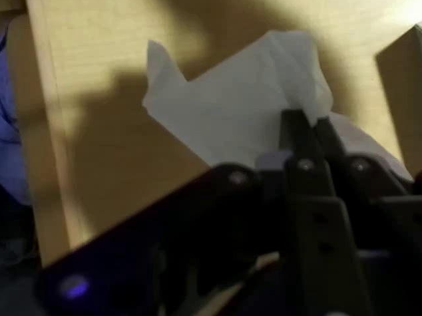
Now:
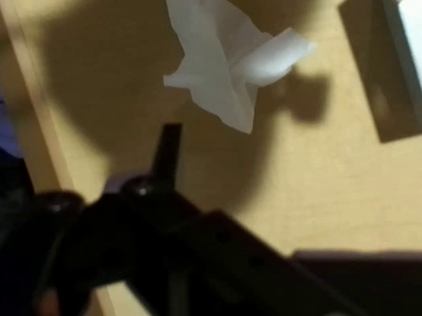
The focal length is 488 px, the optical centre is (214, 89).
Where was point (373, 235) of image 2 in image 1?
hidden
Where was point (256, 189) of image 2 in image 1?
hidden
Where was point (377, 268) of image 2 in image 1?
on the gripper
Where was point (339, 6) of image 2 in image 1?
[376, 56]
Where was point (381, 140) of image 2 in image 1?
hidden
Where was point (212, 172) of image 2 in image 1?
hidden
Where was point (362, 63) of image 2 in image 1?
[397, 117]
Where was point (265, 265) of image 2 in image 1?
on the gripper
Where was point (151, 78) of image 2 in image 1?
hidden
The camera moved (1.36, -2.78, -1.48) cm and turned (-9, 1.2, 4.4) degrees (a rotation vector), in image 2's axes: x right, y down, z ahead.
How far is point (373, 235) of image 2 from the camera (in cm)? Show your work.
Same point in image 1: hidden, so can't triangulate
Depth by eye ≈ 45.4 cm
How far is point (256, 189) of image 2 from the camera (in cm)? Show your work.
Same point in image 1: hidden, so can't triangulate
Depth by eye ≈ 45.7 cm
